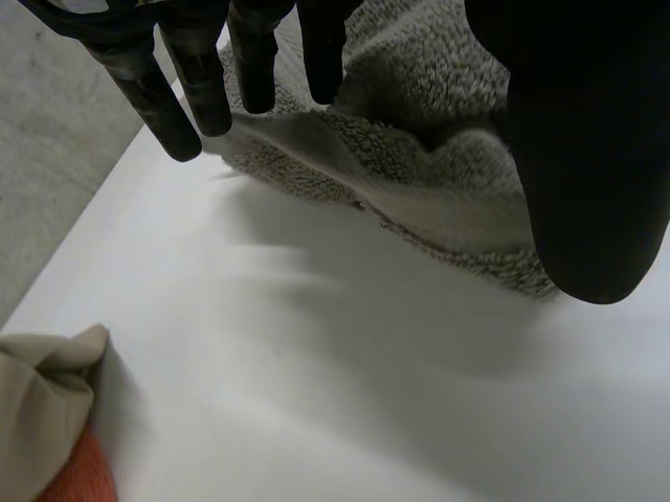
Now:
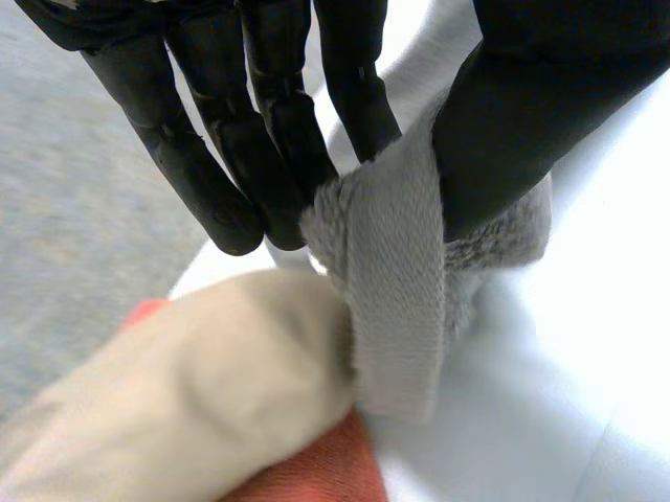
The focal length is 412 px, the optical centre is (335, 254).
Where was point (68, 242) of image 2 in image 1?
out of view
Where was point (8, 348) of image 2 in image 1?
out of view
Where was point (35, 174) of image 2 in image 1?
out of view
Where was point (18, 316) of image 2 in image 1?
out of view
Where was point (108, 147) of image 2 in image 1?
out of view
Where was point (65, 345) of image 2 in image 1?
out of view
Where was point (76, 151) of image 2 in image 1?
out of view
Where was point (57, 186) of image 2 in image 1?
out of view
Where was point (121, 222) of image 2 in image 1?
out of view
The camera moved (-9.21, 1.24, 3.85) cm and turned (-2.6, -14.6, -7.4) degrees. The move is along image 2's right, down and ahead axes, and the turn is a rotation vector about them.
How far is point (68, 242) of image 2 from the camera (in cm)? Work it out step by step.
Match in image 1: out of view, so can't triangulate
Depth ~ 50.5 cm
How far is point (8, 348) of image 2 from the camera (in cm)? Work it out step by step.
Match in image 1: out of view, so can't triangulate
Depth ~ 49.7 cm
